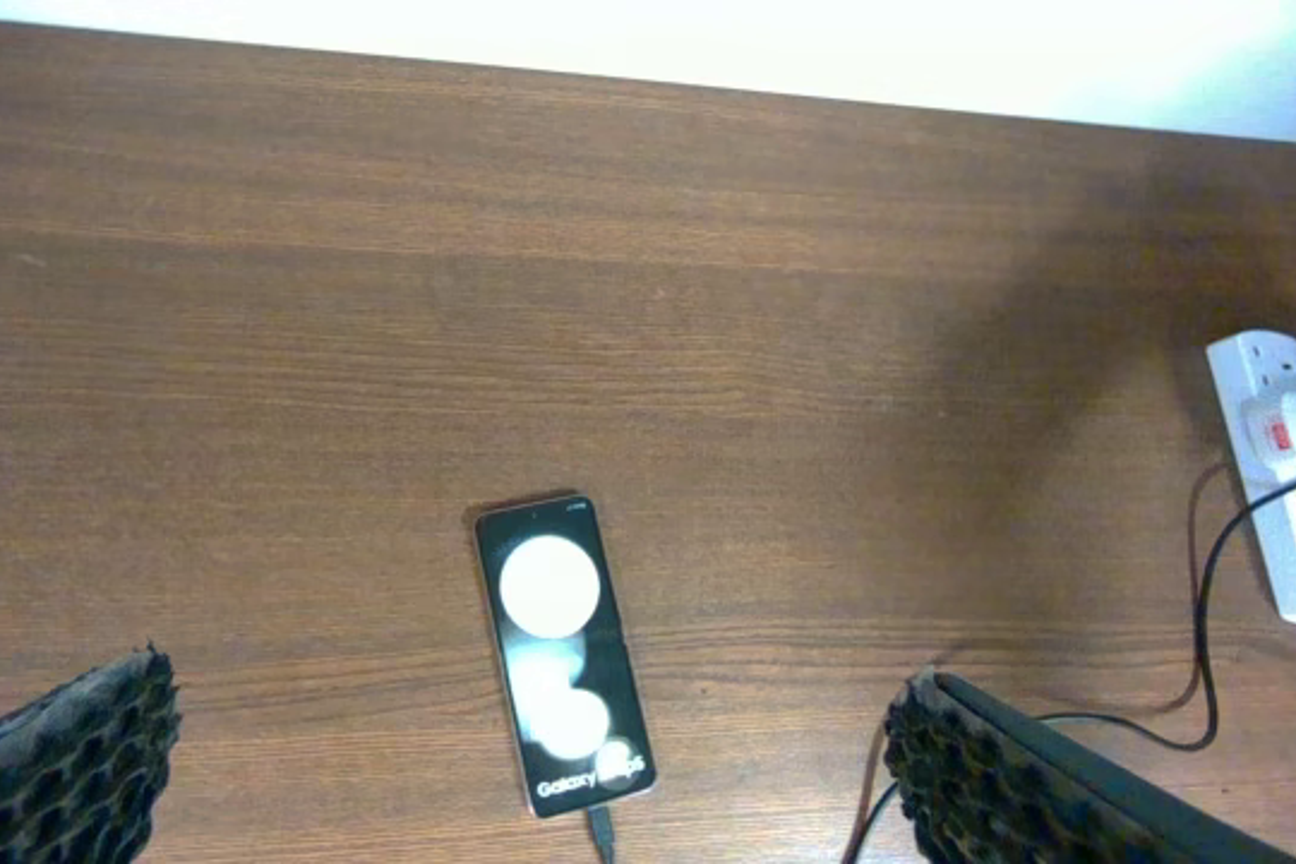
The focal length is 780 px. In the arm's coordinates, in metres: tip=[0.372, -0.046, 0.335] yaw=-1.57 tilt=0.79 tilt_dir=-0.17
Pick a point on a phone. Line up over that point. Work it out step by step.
Phone: pixel (584, 745)
Where the gripper would land: (437, 691)
Gap right in the image ~ 0.080 m
Gap up in the image ~ -0.027 m
Image right, in the arm's axes = (cos(yaw), sin(yaw)) = (cos(-1.57), sin(-1.57)) = (0.001, -1.000)
Image up, in the arm's axes = (-sin(yaw), cos(yaw)) = (1.000, 0.001)
Move = gap right * image right + gap up * image up = 0.080 * (0.001, -1.000) + (-0.027) * (1.000, 0.001) = (-0.027, -0.080) m
New position = tip + move = (0.372, -0.046) + (-0.027, -0.080) = (0.345, -0.126) m
Distance to move = sqrt((-0.027)**2 + (-0.080)**2) = 0.084 m
Lined up already (within 0.02 m)? 0.084 >= 0.02, so no
